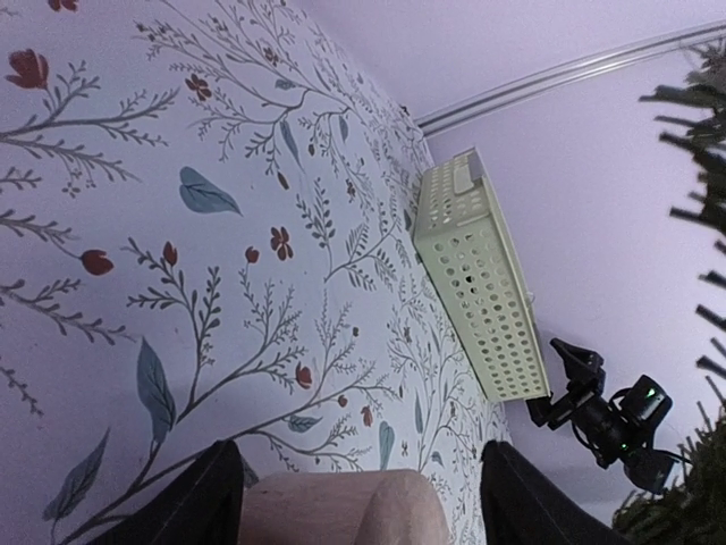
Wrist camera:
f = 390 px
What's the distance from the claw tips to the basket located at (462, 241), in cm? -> ~28.0 cm
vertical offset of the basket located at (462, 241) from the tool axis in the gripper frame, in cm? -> 4.0 cm down
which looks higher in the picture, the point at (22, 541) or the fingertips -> the fingertips
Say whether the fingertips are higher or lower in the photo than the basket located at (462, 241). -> lower
